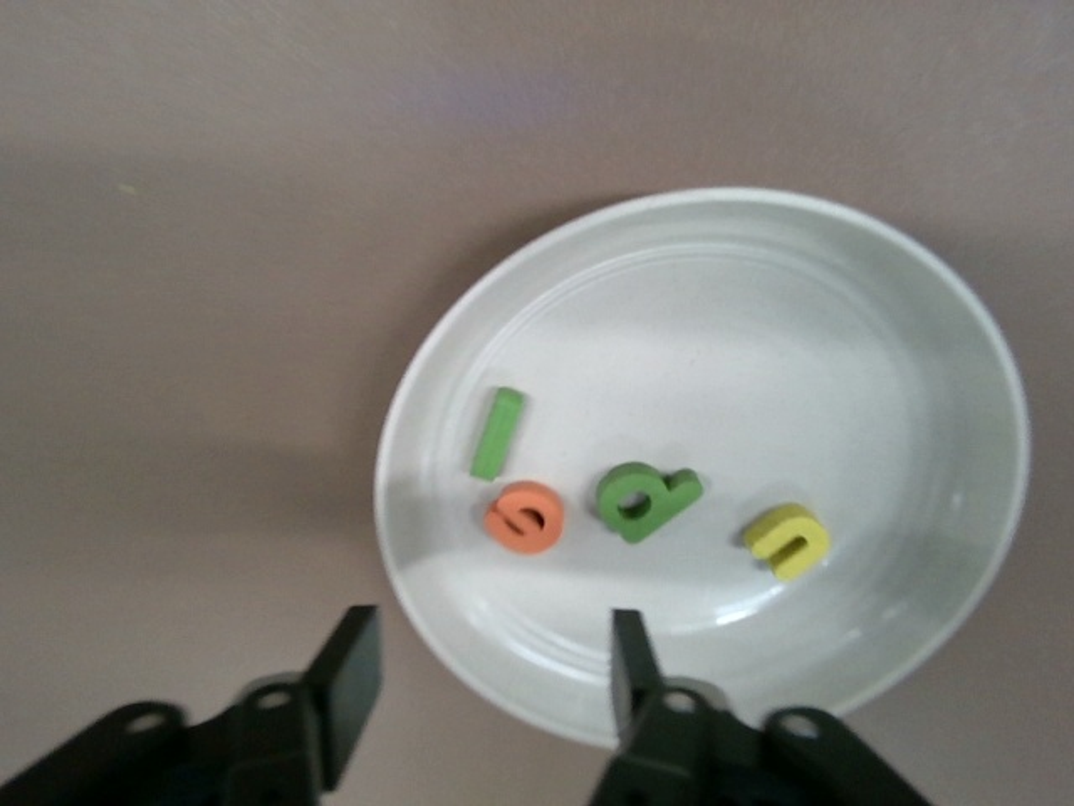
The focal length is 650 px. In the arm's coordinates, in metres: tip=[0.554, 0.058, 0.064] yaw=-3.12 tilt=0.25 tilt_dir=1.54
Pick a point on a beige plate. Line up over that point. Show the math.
Beige plate: at (873, 321)
Going straight down, the gripper lands at: (509, 522)
Gap right in the image ≈ 0.110 m
Gap up in the image ≈ 0.068 m
Image right, in the arm's axes = (cos(yaw), sin(yaw)) = (cos(-3.12), sin(-3.12)) = (-1.000, -0.022)
Image up, in the arm's axes = (-sin(yaw), cos(yaw)) = (0.022, -1.000)
Move = gap right × image right + gap up × image up = 0.110 × (-1.000, -0.022) + 0.068 × (0.022, -1.000) = (-0.109, -0.070) m
Goal = tip + move = (0.554, 0.058) + (-0.109, -0.070) = (0.445, -0.012) m
Length of the move = √((-0.109)² + (-0.070)²) = 0.130 m
Lined up before the move (within 0.02 m)? 0.130 ≥ 0.02, so no
